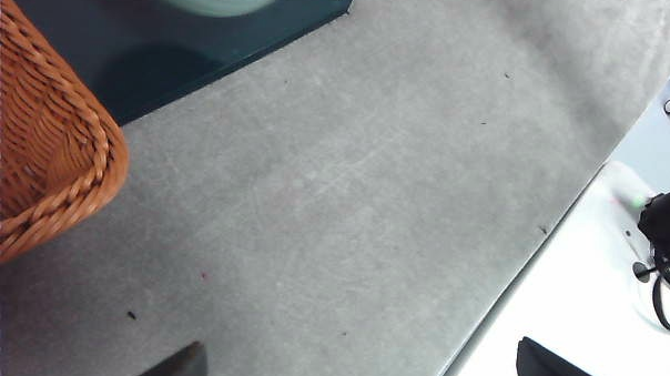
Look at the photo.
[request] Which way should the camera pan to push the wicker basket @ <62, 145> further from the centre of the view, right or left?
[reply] Right
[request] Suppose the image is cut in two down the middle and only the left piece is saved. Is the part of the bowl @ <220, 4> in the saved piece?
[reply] Yes
